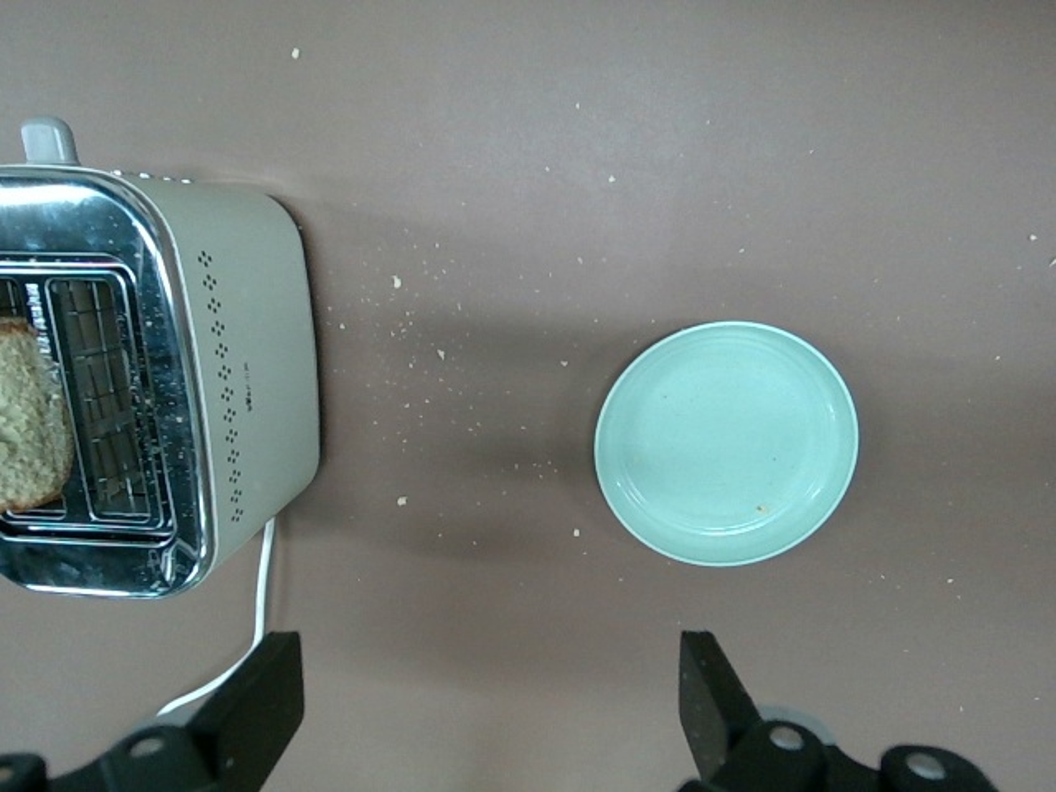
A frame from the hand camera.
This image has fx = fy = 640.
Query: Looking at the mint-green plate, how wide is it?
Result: 19.8 centimeters
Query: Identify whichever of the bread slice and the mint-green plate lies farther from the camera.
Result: the mint-green plate
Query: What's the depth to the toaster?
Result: 32.9 centimeters
